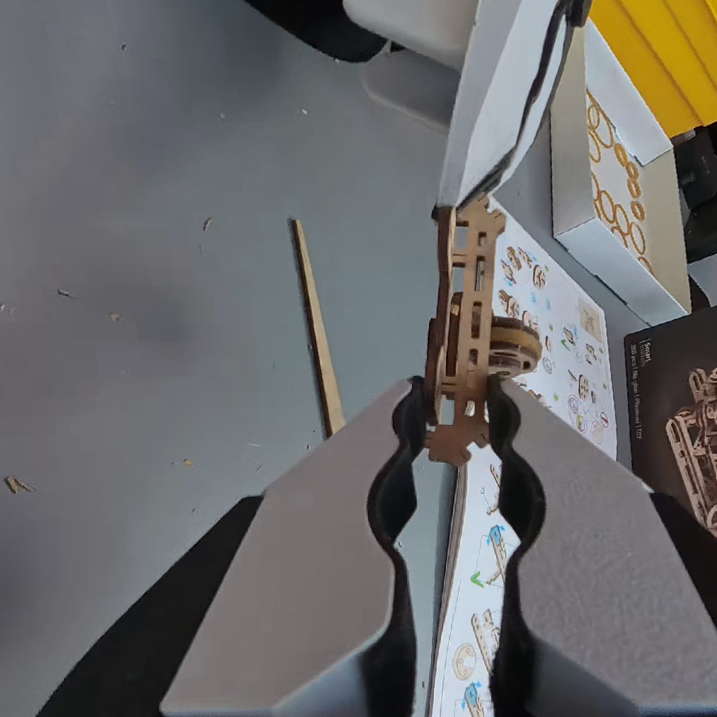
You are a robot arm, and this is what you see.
Tell me the distance from the viewpoint to the spot at pixel 61,37. 20.2cm
Let me know the depth of the spot at pixel 258,159. 23.7cm
What's the distance from my viewpoint to the spot at pixel 610,396? 36.2cm
Of the spot at pixel 199,560 and the spot at pixel 305,330, which has the smaller depth? the spot at pixel 199,560
Need depth of the spot at pixel 172,141 from the camera. 21.6cm
